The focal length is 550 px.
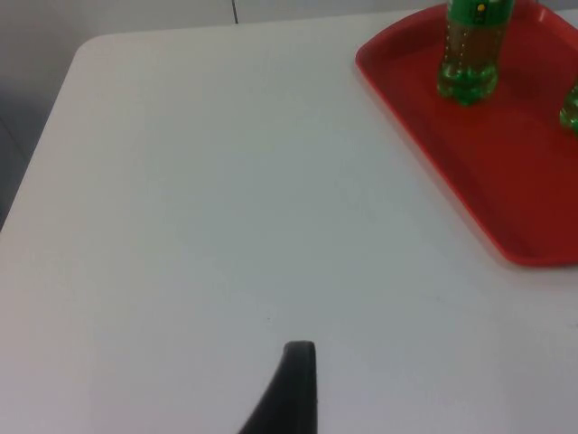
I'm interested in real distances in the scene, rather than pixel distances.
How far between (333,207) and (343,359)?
15.5cm

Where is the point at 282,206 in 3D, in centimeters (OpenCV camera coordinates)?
(-1.0, -2.0, 52.7)

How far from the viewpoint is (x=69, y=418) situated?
40.9 cm

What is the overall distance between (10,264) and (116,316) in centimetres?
12.5

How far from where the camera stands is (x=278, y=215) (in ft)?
1.707

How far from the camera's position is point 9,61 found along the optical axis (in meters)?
0.777

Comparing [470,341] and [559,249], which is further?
[559,249]

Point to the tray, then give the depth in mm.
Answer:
(488,173), 532 mm

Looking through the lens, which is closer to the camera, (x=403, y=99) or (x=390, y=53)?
(x=403, y=99)

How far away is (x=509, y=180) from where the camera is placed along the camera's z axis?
1.719 feet

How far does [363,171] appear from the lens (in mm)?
549

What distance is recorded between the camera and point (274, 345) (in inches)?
17.08

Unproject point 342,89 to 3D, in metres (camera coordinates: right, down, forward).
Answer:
(0.057, -0.157, 0.635)

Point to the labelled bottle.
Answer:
(470, 54)

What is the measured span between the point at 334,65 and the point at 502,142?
0.221 metres

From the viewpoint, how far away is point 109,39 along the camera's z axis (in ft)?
2.449

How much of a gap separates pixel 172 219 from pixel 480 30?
0.342 m

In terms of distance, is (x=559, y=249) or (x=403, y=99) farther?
(x=403, y=99)

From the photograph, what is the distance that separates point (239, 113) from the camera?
0.623m
